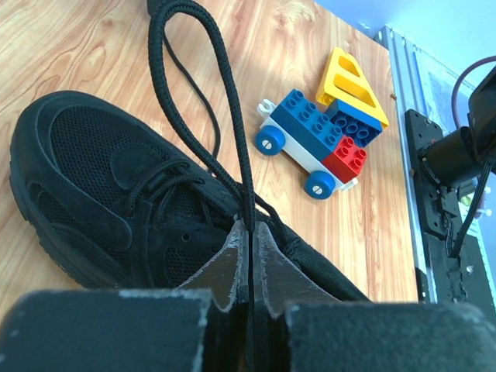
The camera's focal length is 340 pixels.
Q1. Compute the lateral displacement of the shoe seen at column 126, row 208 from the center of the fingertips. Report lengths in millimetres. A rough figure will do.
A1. Left by 61 millimeters

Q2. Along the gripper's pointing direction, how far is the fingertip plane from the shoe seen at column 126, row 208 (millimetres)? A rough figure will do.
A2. Around 14 millimeters

